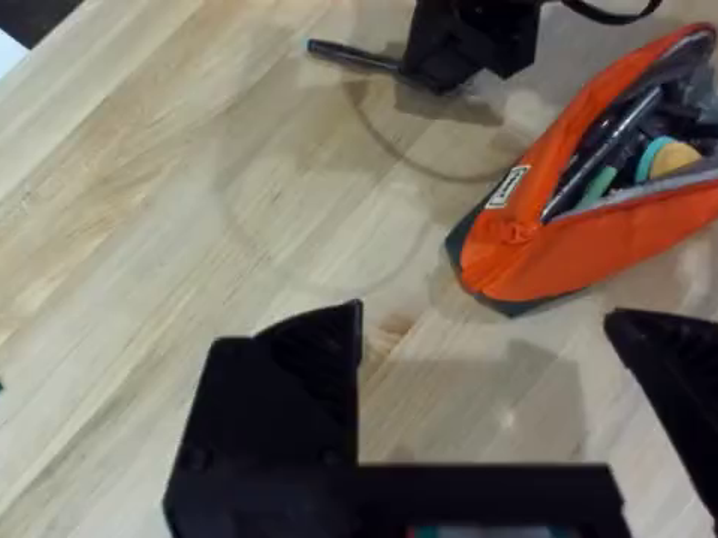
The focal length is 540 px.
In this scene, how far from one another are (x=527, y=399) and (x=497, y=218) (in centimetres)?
13.1

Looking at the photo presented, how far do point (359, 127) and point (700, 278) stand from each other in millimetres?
280

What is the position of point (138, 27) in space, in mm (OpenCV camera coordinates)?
(-191, -209, 474)

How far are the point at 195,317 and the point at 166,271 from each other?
0.144 ft

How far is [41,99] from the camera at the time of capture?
46.1 cm

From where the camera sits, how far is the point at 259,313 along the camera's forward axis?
0.405m

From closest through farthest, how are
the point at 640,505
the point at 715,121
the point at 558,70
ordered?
1. the point at 640,505
2. the point at 715,121
3. the point at 558,70

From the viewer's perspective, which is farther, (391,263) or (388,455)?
(391,263)

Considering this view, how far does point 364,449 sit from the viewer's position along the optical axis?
377 millimetres

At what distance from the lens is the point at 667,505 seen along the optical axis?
0.358 metres

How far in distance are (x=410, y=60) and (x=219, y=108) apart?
165mm

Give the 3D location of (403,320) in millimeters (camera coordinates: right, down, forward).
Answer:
(32, 38, 398)

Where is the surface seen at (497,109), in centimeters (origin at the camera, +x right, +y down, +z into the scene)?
(11.1, -12.8, 43.8)

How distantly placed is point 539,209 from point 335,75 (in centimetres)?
21.9

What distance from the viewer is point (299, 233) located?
1.377ft

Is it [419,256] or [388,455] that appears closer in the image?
[388,455]

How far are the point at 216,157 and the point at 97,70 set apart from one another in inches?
5.32

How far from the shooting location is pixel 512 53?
1.138 ft

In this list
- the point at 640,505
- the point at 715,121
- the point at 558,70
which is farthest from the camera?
the point at 558,70

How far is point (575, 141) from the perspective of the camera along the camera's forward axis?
0.335 m

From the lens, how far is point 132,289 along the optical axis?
41.5 centimetres

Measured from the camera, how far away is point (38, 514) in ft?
1.237

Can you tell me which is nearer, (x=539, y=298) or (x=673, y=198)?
(x=673, y=198)
